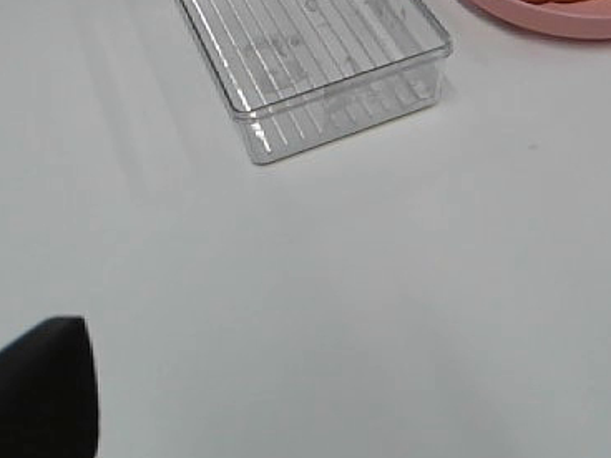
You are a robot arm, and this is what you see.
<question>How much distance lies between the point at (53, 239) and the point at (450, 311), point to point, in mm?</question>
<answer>217 mm.</answer>
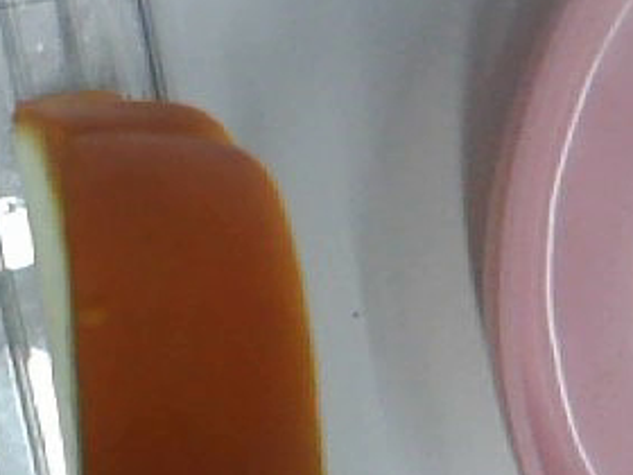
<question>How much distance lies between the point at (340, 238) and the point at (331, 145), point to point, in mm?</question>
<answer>18 mm.</answer>
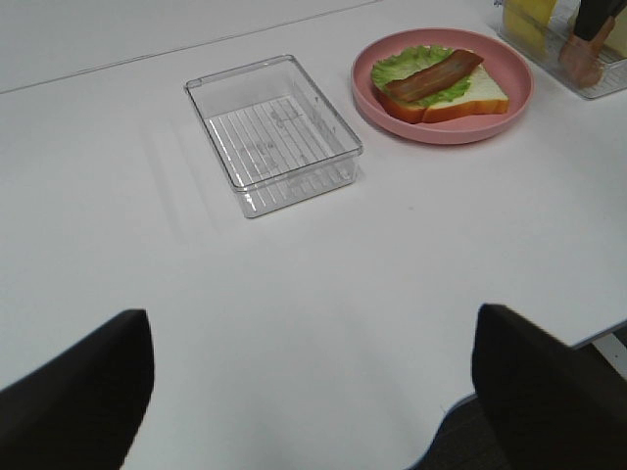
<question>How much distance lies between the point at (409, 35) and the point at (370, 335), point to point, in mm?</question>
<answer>423 mm.</answer>
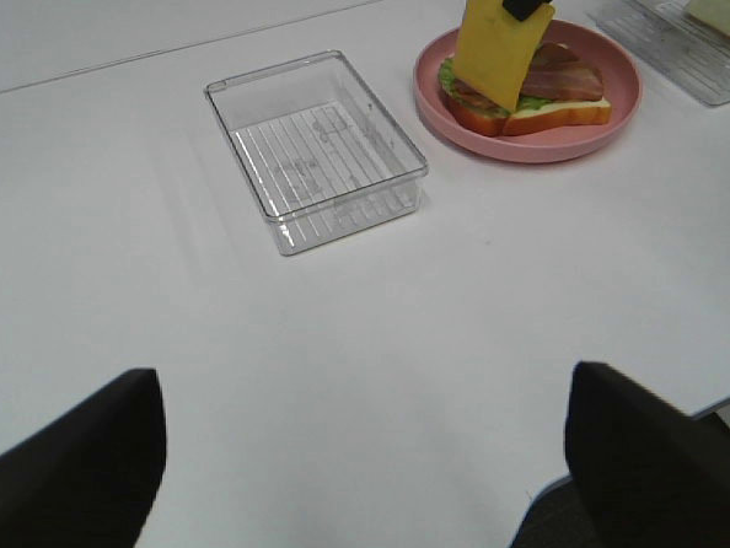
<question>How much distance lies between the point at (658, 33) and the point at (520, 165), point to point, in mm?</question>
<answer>221 mm.</answer>
